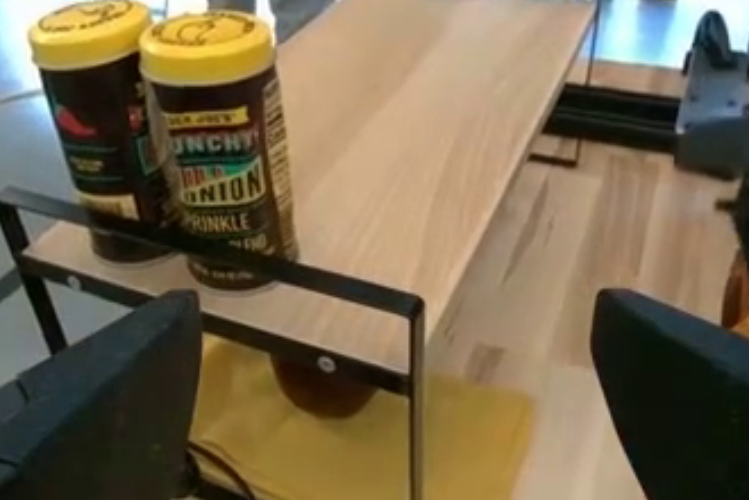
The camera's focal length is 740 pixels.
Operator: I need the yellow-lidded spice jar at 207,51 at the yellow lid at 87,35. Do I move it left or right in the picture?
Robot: Left.
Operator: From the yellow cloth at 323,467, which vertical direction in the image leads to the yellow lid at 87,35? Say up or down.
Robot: Up.
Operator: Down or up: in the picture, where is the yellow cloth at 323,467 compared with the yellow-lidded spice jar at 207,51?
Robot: Down.
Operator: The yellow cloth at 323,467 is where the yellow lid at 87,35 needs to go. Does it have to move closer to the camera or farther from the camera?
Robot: Farther.
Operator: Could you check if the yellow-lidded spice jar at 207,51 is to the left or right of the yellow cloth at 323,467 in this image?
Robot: Left.
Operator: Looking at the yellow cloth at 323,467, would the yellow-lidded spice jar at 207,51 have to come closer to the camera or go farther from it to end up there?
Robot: Farther.
